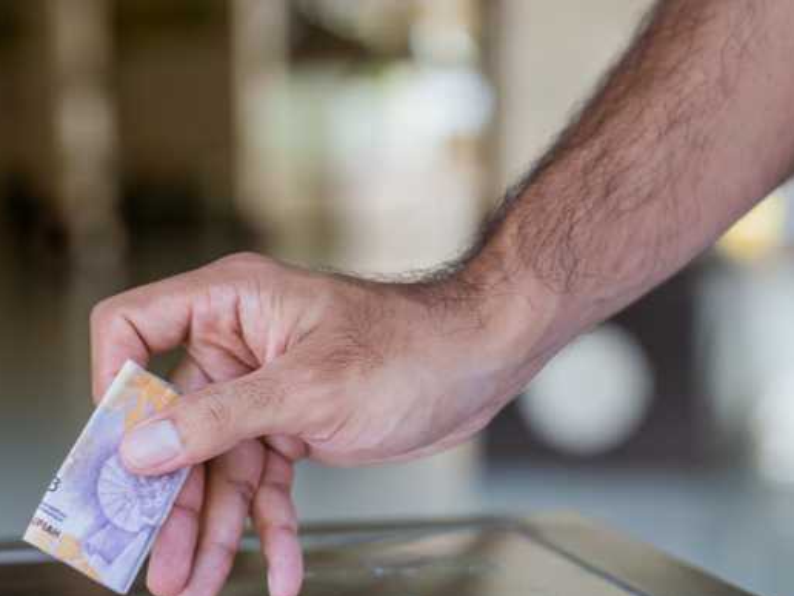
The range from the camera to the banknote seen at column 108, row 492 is 68.7 centimetres.
